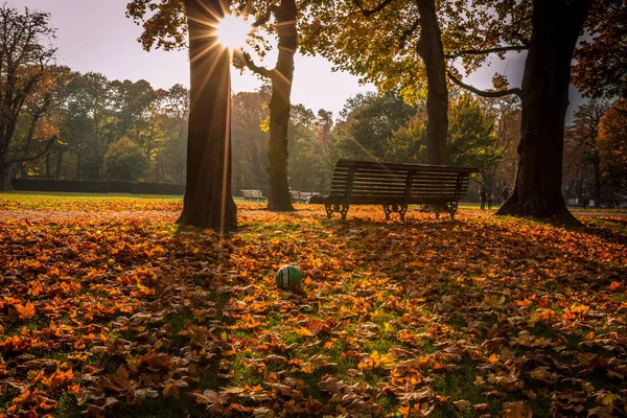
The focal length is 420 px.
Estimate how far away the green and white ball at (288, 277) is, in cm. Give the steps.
Opposite edges: (275, 277), (302, 277)
True size ≈ 31.6 cm
Apparent size = 302 - 275 = 27 px
Distance = focal length * true size / apparent size = 420 * 31.6 / 27 = 491.6 cm
